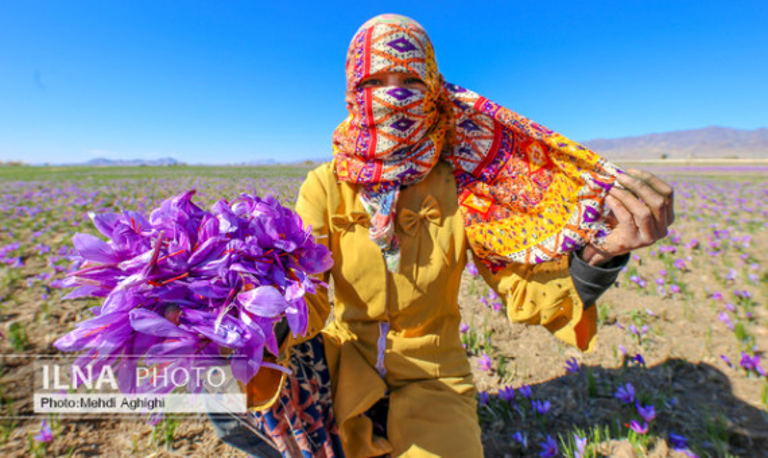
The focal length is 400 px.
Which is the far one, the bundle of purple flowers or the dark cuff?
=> dark cuff
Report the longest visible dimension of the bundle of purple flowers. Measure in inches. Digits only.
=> 14.5
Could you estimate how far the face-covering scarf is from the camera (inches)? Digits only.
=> 34.5
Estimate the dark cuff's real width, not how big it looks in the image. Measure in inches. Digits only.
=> 3.7
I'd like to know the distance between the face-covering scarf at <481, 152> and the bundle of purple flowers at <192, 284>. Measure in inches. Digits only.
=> 25.2
